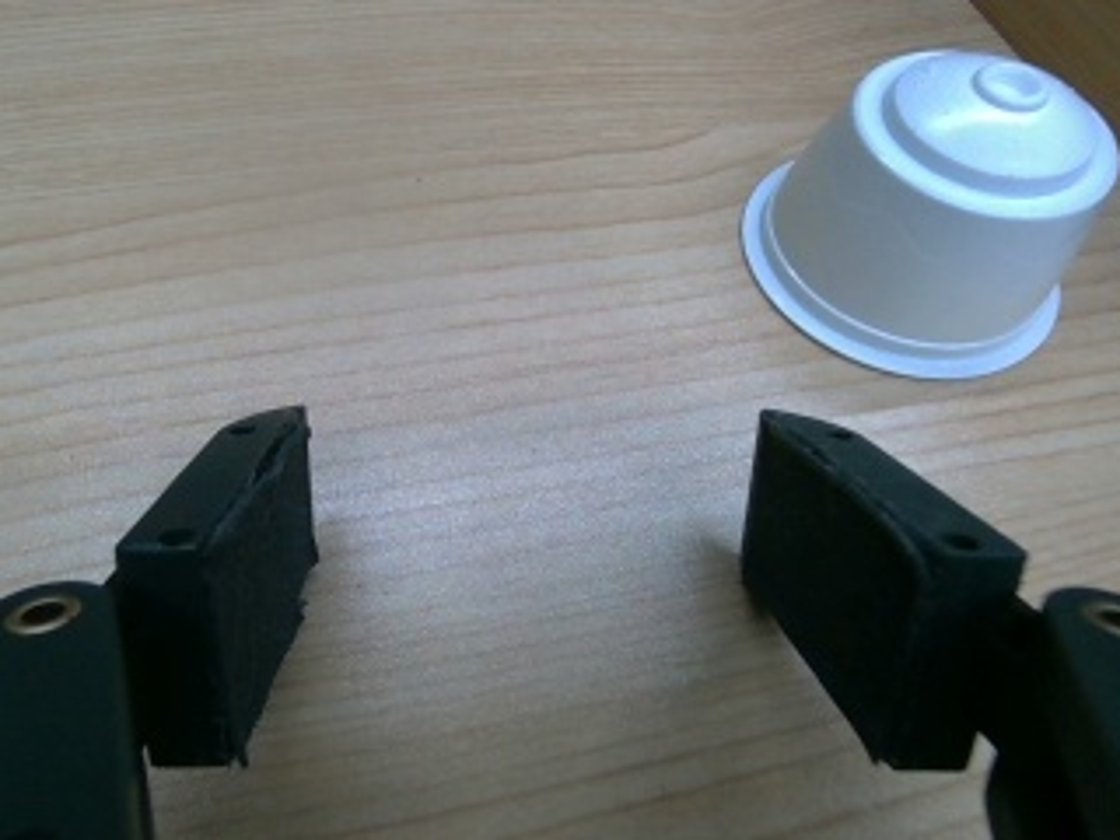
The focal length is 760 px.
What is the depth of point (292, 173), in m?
0.148
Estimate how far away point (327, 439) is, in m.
0.119
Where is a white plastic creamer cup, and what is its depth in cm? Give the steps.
Position in the image: (915, 232)
Edge pixels: (808, 155), (1065, 265)
Apparent size = sqrt((1065 - 808)^2 + (265 - 155)^2) = 280 px
Actual size: about 4.1 cm
Distance from the camera = focal length * actual size / apparent size = 760 * 4.1 / 280 = 11.1 cm
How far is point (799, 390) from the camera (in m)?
0.124
